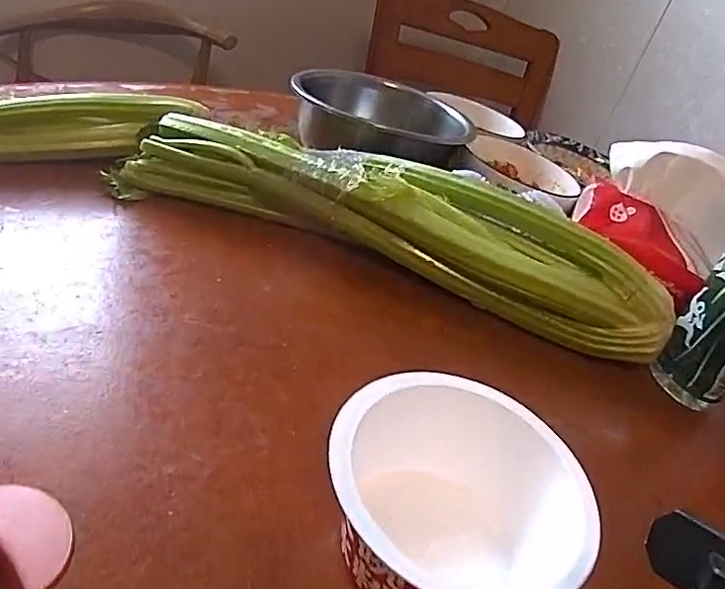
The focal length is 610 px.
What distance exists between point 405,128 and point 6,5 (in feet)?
3.18

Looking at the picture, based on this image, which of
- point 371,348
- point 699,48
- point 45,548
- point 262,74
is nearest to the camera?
point 45,548

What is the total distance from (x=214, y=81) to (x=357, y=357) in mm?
1117

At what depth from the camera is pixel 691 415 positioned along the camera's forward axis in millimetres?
398

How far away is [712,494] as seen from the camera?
33.4 cm

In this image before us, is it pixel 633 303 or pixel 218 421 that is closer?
pixel 218 421

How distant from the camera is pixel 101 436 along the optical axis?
0.24 metres

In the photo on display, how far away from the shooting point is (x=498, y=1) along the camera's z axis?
4.499 feet

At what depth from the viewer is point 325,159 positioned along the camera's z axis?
40.8cm

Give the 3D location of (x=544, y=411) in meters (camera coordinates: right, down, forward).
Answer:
(0.108, 0.066, 0.343)

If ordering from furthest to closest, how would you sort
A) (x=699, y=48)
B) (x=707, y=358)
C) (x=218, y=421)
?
(x=699, y=48)
(x=707, y=358)
(x=218, y=421)

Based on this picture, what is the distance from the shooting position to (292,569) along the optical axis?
216mm

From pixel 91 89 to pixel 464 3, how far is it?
0.85 m

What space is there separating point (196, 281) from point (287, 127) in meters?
0.29

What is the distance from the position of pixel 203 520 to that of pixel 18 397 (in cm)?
10.8

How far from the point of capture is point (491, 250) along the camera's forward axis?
383mm

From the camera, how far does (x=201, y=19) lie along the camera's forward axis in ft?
3.86

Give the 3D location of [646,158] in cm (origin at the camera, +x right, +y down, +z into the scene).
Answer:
(22.5, -12.3, 45.1)

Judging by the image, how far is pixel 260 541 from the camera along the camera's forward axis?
22.3 cm

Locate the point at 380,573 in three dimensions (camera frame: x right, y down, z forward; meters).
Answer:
(0.006, 0.096, 0.194)

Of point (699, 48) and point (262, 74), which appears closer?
point (699, 48)

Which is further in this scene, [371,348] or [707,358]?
[707,358]

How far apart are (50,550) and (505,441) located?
0.607 ft
